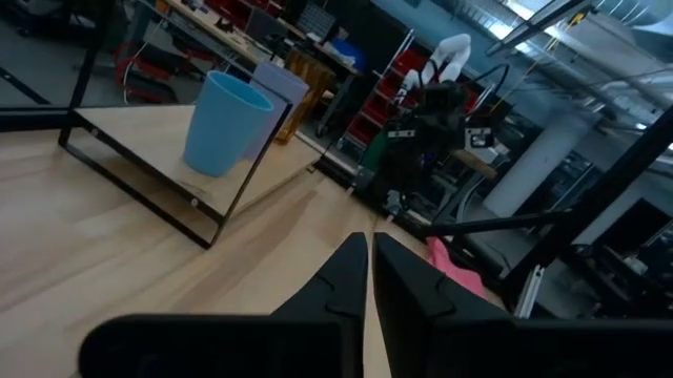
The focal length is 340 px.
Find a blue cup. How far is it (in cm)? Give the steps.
Location: (232, 111)
Edges: (193, 114), (252, 140)
Apparent size = √((252 - 193)² + (140 - 114)²) = 64 px
Real size ≈ 6.8 cm
Distance = focal length · real size / apparent size = 340 · 6.8 / 64 = 36.1 cm
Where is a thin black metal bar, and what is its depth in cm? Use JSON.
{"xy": [650, 145], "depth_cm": 59.9}
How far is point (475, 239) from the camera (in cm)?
82.1
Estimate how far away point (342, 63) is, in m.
4.107
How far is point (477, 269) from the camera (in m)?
0.768
